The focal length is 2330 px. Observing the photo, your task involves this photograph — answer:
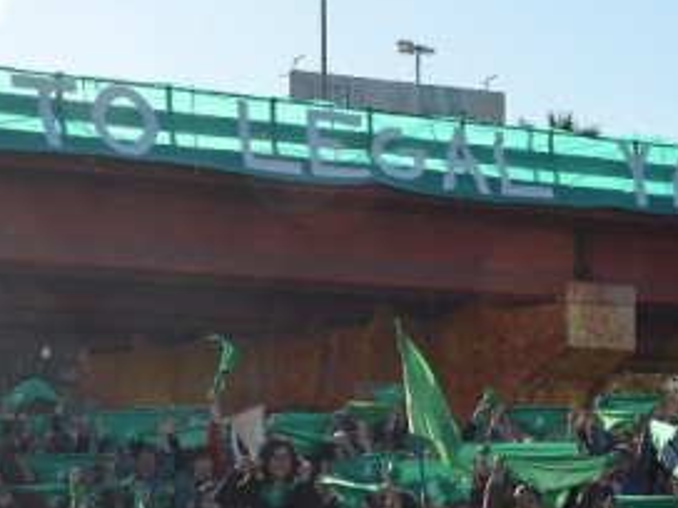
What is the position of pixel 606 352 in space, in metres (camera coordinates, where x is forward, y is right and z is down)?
(33.87, 3.90, 1.43)

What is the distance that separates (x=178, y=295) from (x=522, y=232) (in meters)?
5.30

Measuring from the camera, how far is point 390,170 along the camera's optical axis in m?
31.2

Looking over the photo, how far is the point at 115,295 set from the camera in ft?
113

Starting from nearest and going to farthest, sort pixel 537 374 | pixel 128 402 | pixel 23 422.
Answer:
pixel 23 422, pixel 537 374, pixel 128 402

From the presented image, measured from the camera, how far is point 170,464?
60.0 feet

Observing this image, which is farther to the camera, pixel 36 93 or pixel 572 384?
pixel 572 384

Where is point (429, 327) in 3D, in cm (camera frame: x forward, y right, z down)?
(3564, 139, 112)

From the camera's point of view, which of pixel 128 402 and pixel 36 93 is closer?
pixel 36 93

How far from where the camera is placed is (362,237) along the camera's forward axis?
1271 inches

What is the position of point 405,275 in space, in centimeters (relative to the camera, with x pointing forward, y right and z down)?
(3263, 93, 30)

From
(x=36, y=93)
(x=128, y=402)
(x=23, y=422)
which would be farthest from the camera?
(x=128, y=402)

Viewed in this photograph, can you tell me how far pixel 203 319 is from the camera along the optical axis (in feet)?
126

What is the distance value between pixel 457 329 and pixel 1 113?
30.6ft

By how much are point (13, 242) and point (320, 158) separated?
4145 millimetres

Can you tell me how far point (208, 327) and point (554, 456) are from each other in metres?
23.3

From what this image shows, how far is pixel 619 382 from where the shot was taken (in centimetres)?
5263

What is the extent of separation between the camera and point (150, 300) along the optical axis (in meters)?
35.2

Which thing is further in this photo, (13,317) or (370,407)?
(13,317)

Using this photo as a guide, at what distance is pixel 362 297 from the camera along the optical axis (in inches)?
1336

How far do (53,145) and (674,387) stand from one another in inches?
1616

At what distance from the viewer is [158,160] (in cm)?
2945

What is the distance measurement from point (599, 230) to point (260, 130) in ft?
21.0
